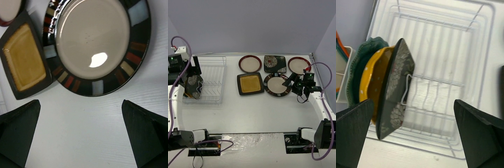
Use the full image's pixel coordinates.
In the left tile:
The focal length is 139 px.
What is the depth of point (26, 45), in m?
0.373
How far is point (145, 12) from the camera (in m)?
0.190
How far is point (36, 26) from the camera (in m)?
0.345
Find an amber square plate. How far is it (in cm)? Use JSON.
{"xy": [25, 61], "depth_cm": 39.1}
